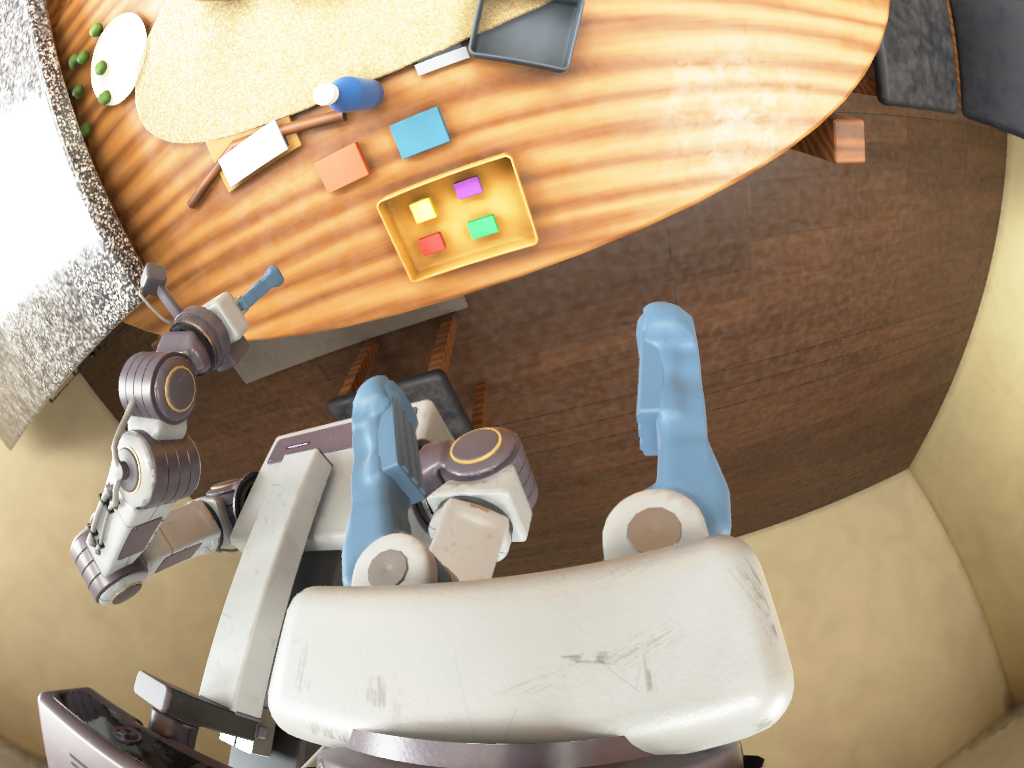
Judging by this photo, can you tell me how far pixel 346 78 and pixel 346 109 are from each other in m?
0.044

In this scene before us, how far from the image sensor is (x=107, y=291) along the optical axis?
19.84 inches

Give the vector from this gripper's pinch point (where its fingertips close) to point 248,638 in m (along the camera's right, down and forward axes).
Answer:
(-0.237, 0.233, 0.132)

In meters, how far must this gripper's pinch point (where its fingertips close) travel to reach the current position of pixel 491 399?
1.780

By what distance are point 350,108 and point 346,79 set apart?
4.2cm

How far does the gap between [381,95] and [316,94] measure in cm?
15.7

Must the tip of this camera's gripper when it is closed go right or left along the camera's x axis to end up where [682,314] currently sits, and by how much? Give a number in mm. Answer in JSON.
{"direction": "right", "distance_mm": 44}

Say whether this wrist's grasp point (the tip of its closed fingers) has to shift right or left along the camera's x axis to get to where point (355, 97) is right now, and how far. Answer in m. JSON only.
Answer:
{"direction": "left", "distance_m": 0.201}

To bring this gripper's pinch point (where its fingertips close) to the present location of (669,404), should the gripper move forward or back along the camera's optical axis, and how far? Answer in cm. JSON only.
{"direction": "back", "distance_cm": 4.1}

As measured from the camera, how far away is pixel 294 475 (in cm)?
41.3

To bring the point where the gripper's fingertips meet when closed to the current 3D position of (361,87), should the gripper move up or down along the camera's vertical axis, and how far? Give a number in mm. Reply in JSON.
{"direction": "up", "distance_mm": 377}

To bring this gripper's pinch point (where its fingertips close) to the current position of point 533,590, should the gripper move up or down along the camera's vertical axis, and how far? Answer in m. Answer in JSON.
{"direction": "down", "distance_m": 0.031}

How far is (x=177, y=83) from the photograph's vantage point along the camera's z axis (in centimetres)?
38.9

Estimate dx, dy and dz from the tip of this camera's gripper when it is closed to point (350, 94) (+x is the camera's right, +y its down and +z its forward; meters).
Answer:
(-0.204, -0.357, 0.262)

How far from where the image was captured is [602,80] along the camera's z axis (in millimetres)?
471

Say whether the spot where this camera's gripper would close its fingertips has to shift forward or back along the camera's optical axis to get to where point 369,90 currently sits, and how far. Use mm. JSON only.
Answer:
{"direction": "forward", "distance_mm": 297}

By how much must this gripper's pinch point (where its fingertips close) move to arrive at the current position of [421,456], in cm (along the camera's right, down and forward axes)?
(-10.0, 8.4, 30.2)

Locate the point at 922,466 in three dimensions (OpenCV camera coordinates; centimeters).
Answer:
(381.8, 76.7, 228.7)

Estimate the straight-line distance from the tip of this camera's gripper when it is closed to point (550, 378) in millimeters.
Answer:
1706

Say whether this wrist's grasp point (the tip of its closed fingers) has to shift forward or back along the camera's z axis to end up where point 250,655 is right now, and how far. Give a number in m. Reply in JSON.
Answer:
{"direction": "forward", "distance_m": 0.123}
